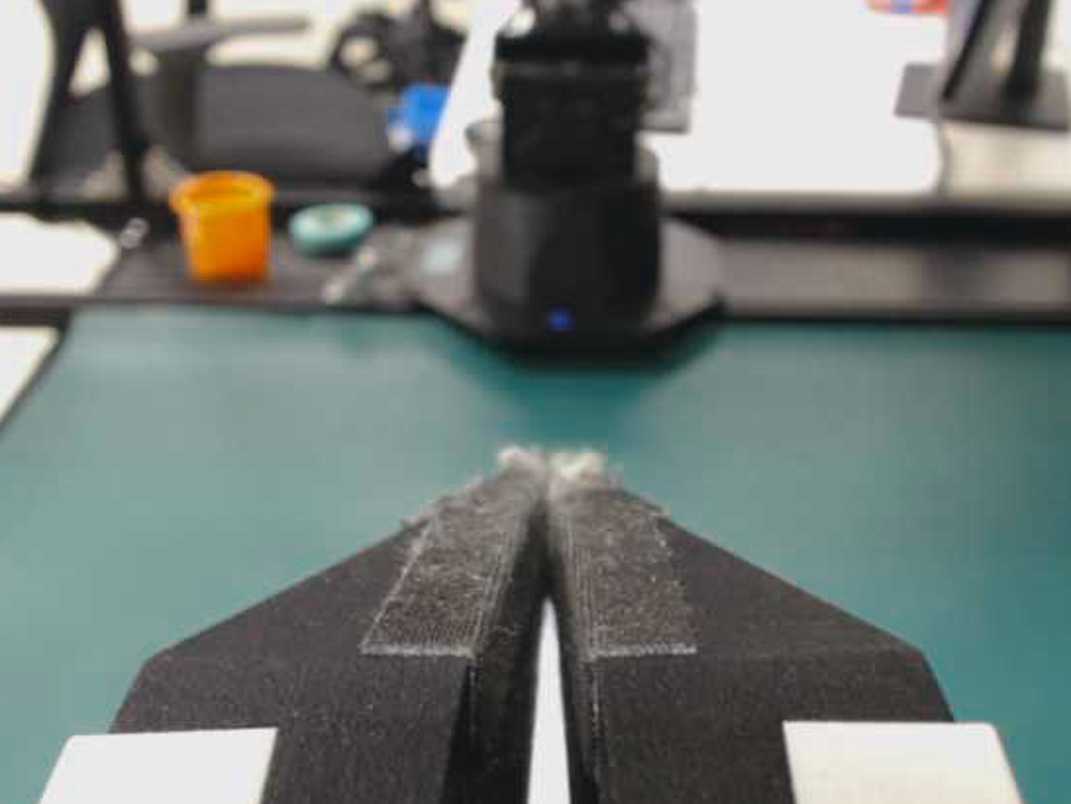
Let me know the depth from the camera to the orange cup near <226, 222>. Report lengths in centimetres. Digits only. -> 83.4
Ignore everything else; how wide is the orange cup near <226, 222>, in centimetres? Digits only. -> 5.9
